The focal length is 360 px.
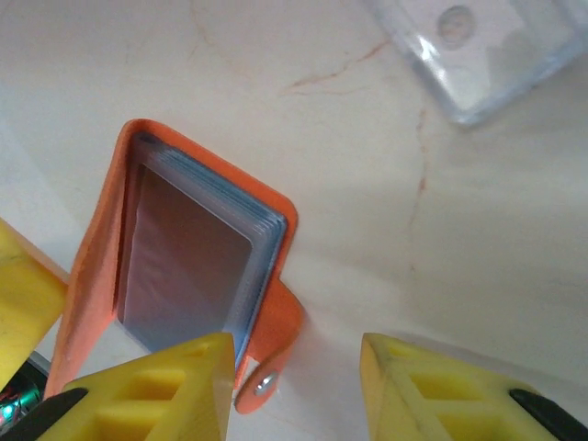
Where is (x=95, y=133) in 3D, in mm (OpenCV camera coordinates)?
(-88, -39, 161)

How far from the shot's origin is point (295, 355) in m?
0.134

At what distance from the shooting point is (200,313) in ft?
0.476

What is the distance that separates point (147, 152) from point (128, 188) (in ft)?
0.073

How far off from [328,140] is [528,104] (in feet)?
0.154

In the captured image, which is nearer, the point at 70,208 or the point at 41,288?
the point at 41,288

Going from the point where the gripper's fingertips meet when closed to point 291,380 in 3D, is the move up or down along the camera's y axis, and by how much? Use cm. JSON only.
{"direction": "down", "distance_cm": 2.9}

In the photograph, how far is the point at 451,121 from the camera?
0.082 m

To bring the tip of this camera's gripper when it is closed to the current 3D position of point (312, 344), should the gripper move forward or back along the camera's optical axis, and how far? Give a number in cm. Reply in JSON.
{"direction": "forward", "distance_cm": 3.4}

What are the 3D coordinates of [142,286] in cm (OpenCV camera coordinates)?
(-6.8, 3.0, 16.3)

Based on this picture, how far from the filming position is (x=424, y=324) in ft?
0.333

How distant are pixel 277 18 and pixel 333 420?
136 mm

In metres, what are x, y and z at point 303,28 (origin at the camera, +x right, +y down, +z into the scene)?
(0.003, -0.050, 0.094)

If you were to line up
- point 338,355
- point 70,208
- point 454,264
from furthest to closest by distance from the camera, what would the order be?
point 70,208 → point 338,355 → point 454,264

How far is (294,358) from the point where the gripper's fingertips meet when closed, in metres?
0.045

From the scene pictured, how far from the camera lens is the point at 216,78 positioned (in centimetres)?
11.4

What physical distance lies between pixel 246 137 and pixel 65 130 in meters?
0.113

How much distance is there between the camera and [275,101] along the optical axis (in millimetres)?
105

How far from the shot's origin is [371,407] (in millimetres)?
83

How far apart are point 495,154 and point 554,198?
1.5 centimetres

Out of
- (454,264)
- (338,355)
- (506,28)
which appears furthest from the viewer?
(338,355)

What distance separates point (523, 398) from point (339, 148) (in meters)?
0.068

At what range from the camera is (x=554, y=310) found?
0.269 feet

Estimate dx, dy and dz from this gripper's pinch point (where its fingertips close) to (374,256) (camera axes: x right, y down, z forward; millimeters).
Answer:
(22, -23, 9)

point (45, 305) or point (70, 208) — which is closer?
point (45, 305)

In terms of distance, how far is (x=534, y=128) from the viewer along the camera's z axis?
7.4 centimetres
